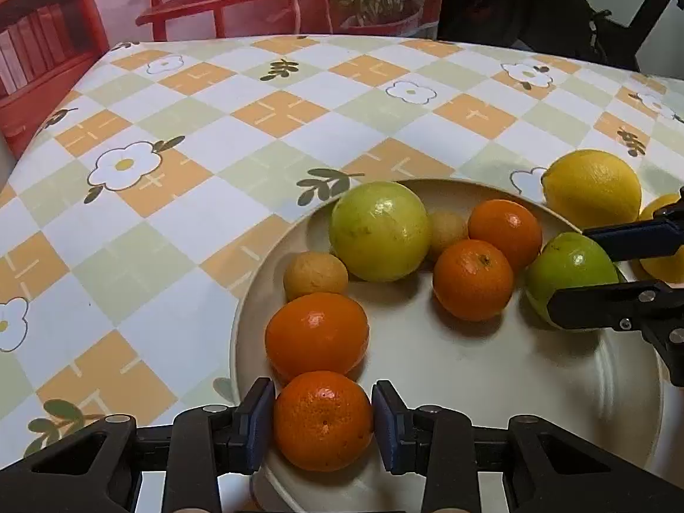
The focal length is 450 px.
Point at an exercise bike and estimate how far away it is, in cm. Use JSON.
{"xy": [492, 6], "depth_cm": 112.4}
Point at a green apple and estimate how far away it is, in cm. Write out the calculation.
Location: (380, 228)
Edges: (329, 231), (430, 231)
Size in pixels = 430 - 329 = 101 px
Actual size: about 4.7 cm
Depth = focal length * actual size / size in pixels = 450 * 4.7 / 101 = 20.9 cm
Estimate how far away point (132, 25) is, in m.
0.604
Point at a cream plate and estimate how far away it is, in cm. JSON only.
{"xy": [593, 383], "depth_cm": 18.3}
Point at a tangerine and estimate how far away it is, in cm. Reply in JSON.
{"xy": [321, 412], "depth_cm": 13.8}
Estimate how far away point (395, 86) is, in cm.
35.5
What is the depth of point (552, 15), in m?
1.008
